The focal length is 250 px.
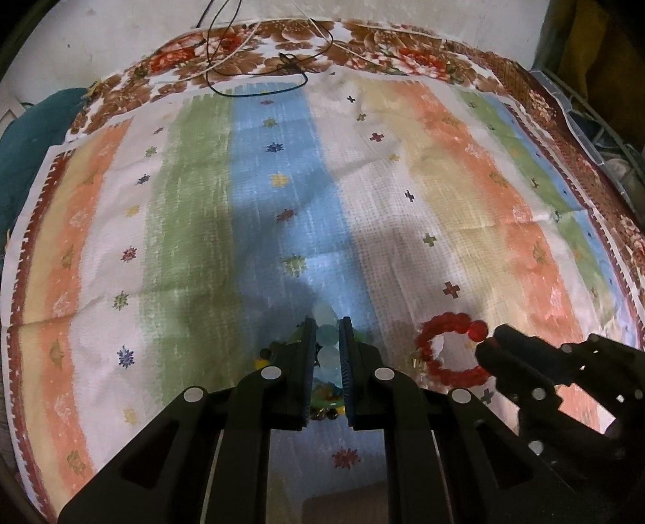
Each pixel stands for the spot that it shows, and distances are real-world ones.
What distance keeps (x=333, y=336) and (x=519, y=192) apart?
39.8cm

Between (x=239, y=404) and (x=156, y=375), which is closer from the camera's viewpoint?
(x=239, y=404)

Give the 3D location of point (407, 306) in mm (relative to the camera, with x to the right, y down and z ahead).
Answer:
(76, 39, 213)

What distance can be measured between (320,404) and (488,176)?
379 millimetres

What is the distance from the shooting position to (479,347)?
112mm

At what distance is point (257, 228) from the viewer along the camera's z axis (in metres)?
0.24

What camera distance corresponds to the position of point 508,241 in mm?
255

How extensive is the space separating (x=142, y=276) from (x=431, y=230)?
308 mm

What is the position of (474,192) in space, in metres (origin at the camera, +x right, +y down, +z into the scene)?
(0.205, -0.094, 0.285)

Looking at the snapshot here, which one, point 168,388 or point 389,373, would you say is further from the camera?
point 168,388

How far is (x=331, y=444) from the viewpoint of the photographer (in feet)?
0.53

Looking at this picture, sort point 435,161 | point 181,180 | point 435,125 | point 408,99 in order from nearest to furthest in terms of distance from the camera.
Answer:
1. point 181,180
2. point 435,161
3. point 435,125
4. point 408,99

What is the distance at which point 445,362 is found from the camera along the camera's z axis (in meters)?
0.19

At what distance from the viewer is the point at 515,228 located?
0.881ft

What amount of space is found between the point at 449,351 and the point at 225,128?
393 millimetres

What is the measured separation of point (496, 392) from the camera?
17.5 centimetres

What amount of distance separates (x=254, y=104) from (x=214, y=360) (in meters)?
0.38

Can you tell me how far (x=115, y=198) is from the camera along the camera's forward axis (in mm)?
248

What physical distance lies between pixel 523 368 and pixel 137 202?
1.271ft

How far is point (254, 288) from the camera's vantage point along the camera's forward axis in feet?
0.70

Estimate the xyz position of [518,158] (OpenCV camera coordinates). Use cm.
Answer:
(39.2, -21.0, 35.9)

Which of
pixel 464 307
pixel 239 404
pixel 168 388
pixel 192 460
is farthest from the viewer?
pixel 464 307
